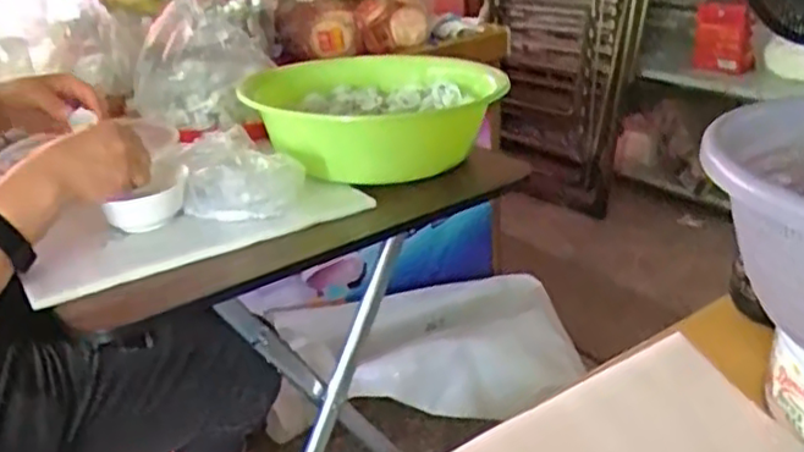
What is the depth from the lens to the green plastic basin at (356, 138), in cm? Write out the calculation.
Edges: (236, 90), (509, 90)
True size across the view ≈ 36.7 cm
Size in the image = 509 − 236 = 273 px
Focal length ≈ 770 px
Distance = focal length × true size ÷ size in the image = 770 × 36.7 ÷ 273 = 103.5 cm
